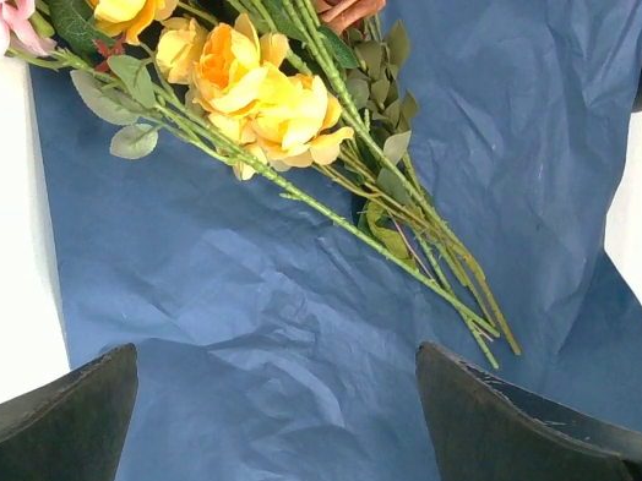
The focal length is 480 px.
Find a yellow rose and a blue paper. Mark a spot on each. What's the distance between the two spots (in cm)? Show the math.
Yellow rose: pixel (181, 42), depth ≈ 26.1 cm
Blue paper: pixel (279, 468), depth ≈ 32.6 cm
Gap in the image plane ≈ 26.3 cm
Depth gap = 32.6 - 26.1 = 6.5 cm
Total distance = sqrt(gap in the image plane^2 + depth gap^2) = sqrt(26.3^2 + 6.5^2) = 27.1 cm
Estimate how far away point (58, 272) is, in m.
0.267
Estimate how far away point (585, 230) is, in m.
0.495
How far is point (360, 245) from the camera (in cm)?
36.5
